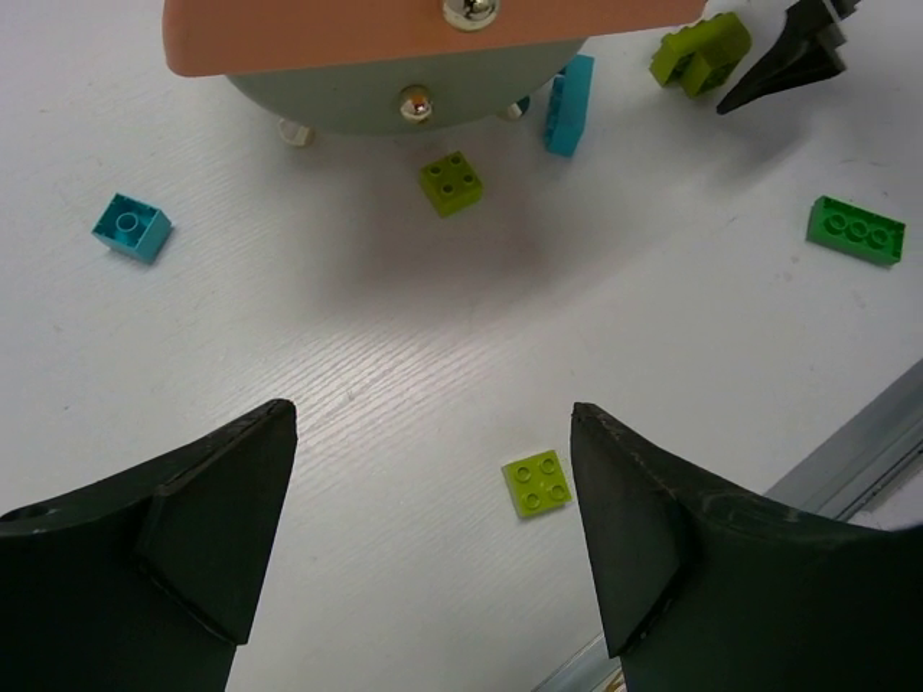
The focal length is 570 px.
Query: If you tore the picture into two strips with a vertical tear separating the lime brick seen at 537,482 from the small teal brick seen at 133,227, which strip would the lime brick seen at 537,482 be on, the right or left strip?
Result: right
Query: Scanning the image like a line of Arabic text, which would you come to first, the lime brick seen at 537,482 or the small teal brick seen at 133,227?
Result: the lime brick
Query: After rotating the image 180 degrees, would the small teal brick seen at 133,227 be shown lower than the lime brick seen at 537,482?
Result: yes
